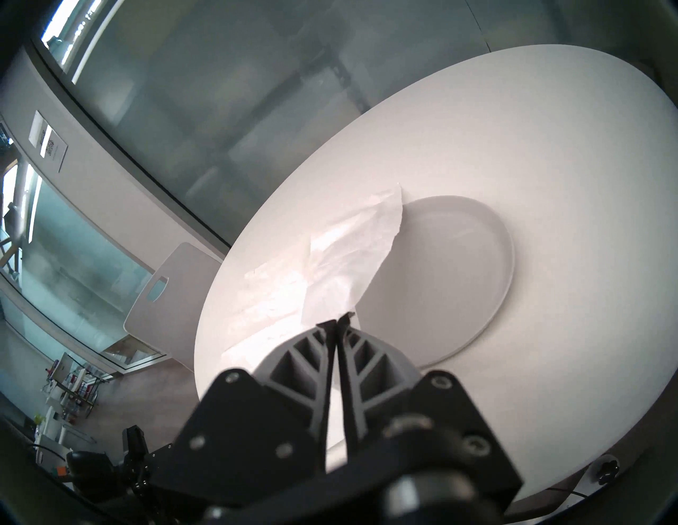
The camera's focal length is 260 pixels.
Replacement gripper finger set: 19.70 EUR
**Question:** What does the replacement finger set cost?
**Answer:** The replacement gripper finger set costs 19.70 EUR.

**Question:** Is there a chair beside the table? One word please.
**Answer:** Yes

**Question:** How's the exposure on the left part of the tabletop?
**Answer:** It's very bright there, close to washed out.

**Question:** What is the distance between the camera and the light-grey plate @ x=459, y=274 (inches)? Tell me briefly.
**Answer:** Looks like 8.2 inches.

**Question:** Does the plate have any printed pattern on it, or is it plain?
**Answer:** The plate looks plain, with no printed pattern.

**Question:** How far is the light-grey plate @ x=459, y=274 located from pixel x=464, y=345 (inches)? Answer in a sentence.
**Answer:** I'd say 2.6 inches.

